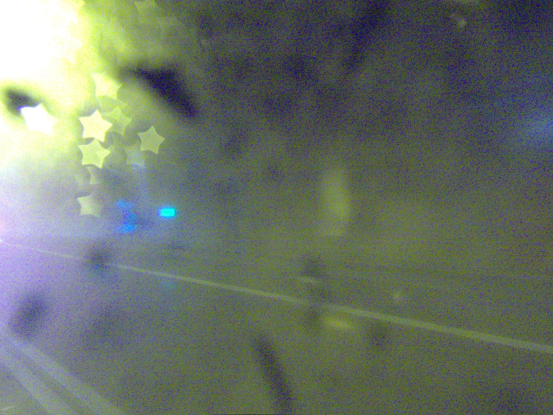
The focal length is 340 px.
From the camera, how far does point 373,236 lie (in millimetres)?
9134

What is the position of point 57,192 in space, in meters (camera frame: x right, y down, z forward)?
(-12.02, -0.80, 18.13)

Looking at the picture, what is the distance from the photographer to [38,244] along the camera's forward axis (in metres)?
15.5

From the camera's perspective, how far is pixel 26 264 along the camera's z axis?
952cm

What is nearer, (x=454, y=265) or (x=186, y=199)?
(x=454, y=265)

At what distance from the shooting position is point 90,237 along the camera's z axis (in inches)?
661

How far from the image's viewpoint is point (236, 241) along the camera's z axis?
12.1m

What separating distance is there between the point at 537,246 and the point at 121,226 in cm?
1592

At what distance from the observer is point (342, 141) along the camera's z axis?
9.62 m

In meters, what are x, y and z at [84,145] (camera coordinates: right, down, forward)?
(-10.02, -3.15, 17.36)

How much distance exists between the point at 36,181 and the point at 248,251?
1433 centimetres

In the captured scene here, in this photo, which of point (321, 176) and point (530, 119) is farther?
point (321, 176)

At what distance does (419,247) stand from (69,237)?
16.4m

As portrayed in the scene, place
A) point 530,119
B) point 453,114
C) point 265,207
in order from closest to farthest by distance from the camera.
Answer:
point 530,119 < point 453,114 < point 265,207

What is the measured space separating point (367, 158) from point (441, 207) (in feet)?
7.07

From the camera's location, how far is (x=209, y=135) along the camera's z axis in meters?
12.5

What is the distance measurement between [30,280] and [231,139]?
7212 mm

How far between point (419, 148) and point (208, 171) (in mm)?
7540

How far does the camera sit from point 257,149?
1144cm

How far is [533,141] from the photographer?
7183mm

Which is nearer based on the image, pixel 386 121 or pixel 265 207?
pixel 386 121

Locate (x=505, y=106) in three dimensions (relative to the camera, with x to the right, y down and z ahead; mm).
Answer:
(4667, -2002, 7389)

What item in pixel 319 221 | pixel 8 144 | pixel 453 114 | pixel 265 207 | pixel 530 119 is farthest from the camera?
pixel 8 144
